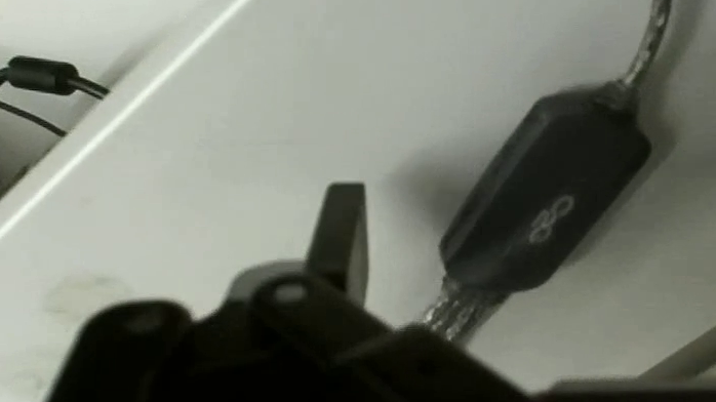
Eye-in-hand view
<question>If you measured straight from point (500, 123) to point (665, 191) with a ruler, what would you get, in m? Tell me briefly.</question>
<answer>The estimated distance from point (665, 191) to point (500, 123) is 0.051 metres.</answer>
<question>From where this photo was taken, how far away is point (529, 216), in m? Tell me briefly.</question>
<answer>From where the picture was taken, point (529, 216) is about 0.180 metres away.</answer>
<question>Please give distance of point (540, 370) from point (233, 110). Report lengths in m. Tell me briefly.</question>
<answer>The actual distance between point (540, 370) and point (233, 110) is close to 0.127 metres.</answer>
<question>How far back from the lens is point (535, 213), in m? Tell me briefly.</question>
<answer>Looking through the camera, point (535, 213) is about 0.179 metres away.</answer>
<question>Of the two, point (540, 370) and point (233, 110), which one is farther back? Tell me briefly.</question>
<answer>Ranking point (540, 370) and point (233, 110) by depth, the farther comes out as point (540, 370).</answer>
